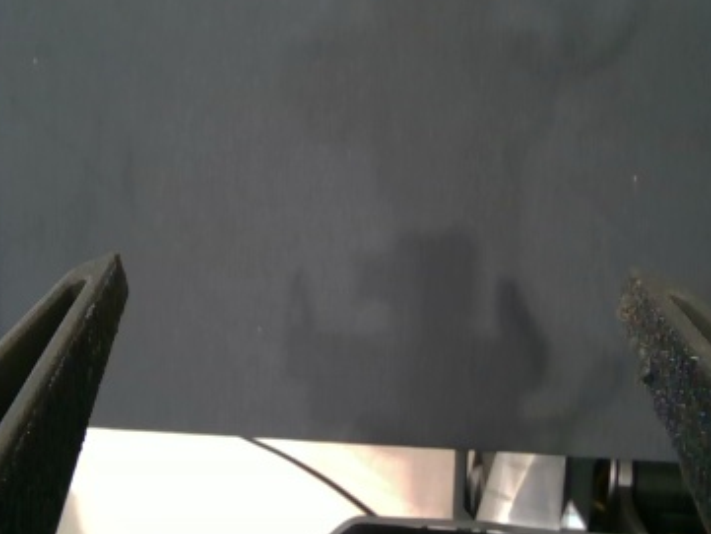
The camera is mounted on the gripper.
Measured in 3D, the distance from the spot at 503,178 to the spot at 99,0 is 228 mm.
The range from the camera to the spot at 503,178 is 322 mm.
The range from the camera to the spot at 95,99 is 338 mm.
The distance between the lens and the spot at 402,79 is 323 mm.
